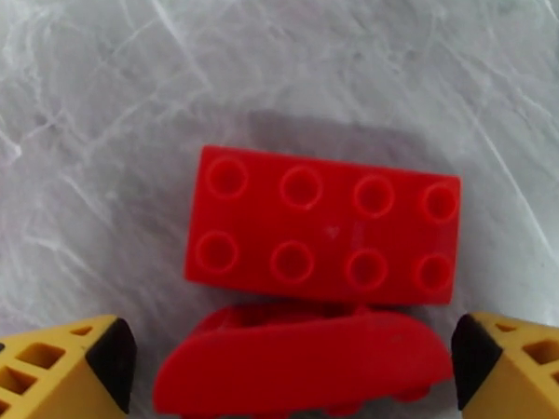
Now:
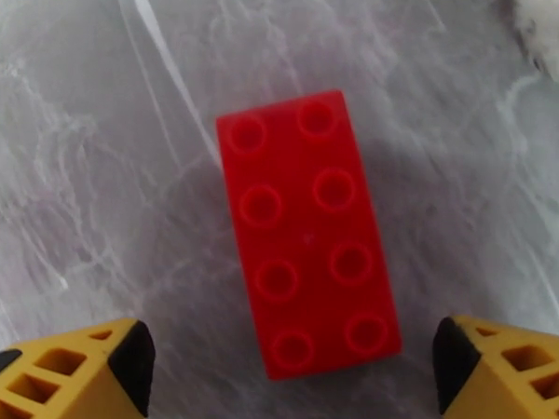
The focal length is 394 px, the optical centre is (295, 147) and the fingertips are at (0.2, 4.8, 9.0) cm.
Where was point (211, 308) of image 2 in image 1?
[154, 148]
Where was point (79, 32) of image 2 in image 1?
out of view
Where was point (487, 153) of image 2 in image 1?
[408, 15]
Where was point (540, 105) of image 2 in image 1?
out of view
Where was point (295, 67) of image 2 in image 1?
out of view
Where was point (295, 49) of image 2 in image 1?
out of view
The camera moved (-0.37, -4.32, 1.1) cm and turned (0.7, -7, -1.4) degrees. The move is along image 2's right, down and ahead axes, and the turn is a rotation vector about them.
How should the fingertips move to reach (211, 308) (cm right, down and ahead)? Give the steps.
Match in image 1: (154, 148)
Lens distortion: too large to triangulate
Estimated depth ≈ 10.0 cm
Right of the camera ≈ -2.3 cm
Down from the camera ≈ 4.5 cm
From the fingertips = (right, down, depth) - fingertips = (-2.3, 4.5, 10.0) - (0.2, 4.8, 9.0) = (-2.5, -0.3, 1.0) cm
Between the fingers? maybe
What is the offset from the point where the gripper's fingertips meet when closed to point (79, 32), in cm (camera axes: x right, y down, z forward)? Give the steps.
Match in image 1: out of view, so can't triangulate
Estimated depth ≈ 12.5 cm
Right of the camera ≈ -8.1 cm
Down from the camera ≈ -4.3 cm
From the fingertips = (right, down, depth) - fingertips = (-8.1, -4.3, 12.5) - (0.2, 4.8, 9.0) = (-8.3, -9.1, 3.5) cm
Between the fingers? no
